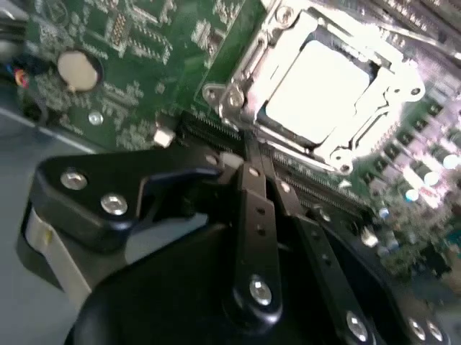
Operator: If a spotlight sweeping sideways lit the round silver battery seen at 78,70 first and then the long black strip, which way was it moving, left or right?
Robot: right
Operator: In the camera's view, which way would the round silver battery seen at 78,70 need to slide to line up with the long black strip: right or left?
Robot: right
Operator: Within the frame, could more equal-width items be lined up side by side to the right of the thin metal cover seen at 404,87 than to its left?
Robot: no
